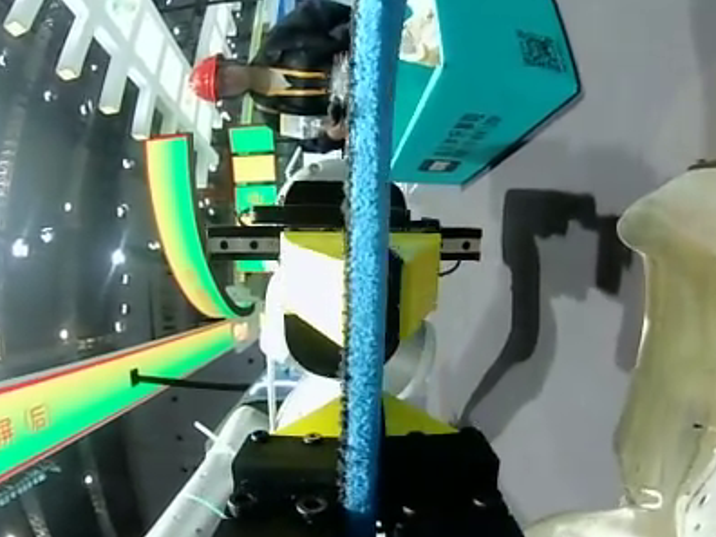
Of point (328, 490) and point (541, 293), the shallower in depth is point (328, 490).
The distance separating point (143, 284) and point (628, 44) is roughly 782.6 cm.
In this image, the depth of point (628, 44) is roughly 20.8 cm.
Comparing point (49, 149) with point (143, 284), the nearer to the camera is point (49, 149).
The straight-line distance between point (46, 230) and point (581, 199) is 639.9 cm.
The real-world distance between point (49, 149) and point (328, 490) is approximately 654.8 cm.
